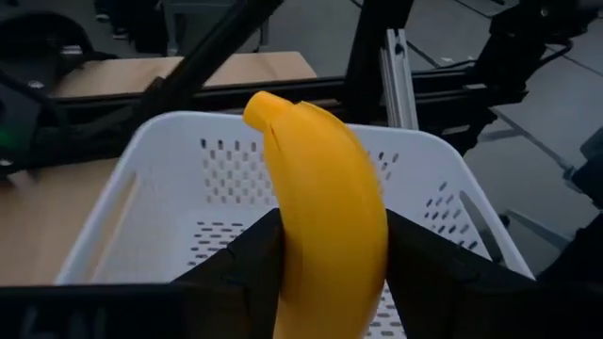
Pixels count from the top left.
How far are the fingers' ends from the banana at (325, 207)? It measures 0.028 m.
